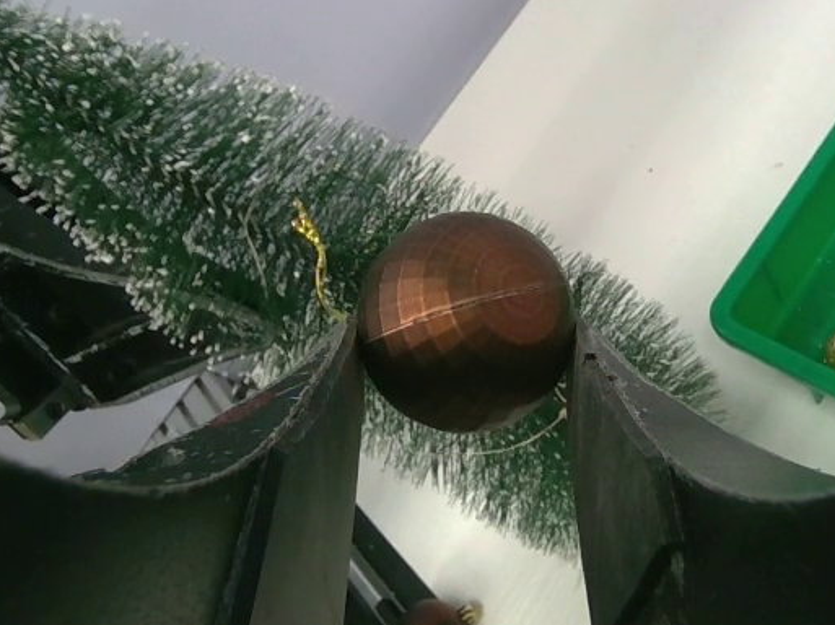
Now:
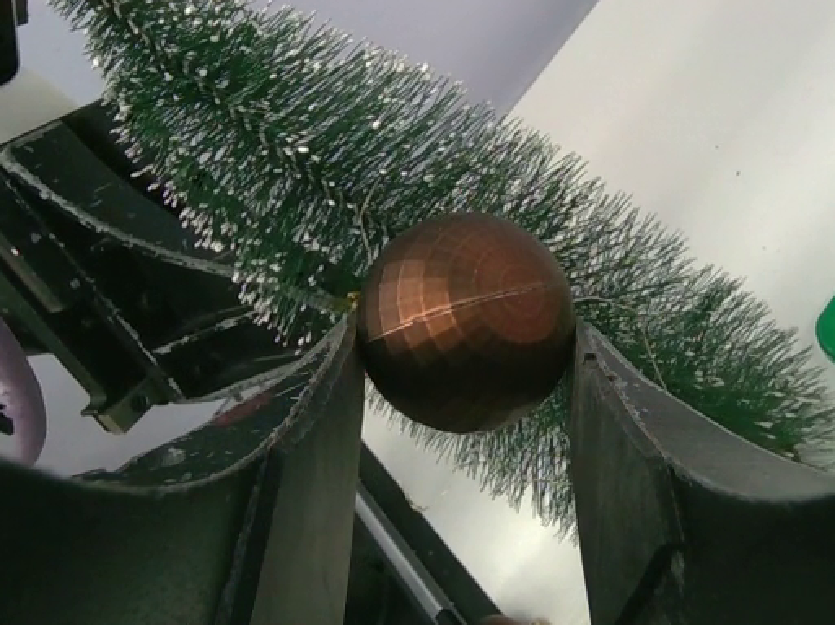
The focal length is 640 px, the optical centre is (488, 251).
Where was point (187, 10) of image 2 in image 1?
[66, 47]
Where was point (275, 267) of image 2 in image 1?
[164, 275]
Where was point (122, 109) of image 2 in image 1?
[7, 140]
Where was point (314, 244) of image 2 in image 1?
[203, 253]
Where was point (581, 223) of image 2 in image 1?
hidden
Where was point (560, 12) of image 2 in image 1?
[489, 17]
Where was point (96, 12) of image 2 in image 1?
out of view
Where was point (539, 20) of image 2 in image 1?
[469, 25]
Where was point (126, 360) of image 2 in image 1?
[38, 371]
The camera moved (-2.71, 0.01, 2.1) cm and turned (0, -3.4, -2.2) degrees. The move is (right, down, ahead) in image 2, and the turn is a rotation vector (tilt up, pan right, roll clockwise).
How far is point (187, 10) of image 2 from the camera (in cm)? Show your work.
Same point in image 1: (66, 47)
Lens distortion: small
Without the rotation = (66, 47) rotated by (0, 3.4, 2.2) degrees = (126, 40)
Disparity in x = 126 - 187 = -61 px
Pixels from centre = 126 - 488 = -362 px
Depth = (focal length × move right - pixels from centre × move ahead) / disparity = (640 × (-2.71) - (-362) × 2.1) / (-61) = (-1734.4 - (-760.2)) / (-61) = -974.2 / (-61) = 16.0 cm
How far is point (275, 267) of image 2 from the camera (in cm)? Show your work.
Same point in image 1: (164, 275)
Lens distortion: small
Without the rotation = (164, 275) rotated by (0, 3.4, 2.2) degrees = (210, 263)
Disparity in x = 210 - 275 = -65 px
Pixels from centre = 210 - 488 = -278 px
Depth = (focal length × move right - pixels from centre × move ahead) / disparity = (640 × (-2.71) - (-278) × 2.1) / (-65) = (-1734.4 - (-583.8)) / (-65) = -1150.6 / (-65) = 17.7 cm
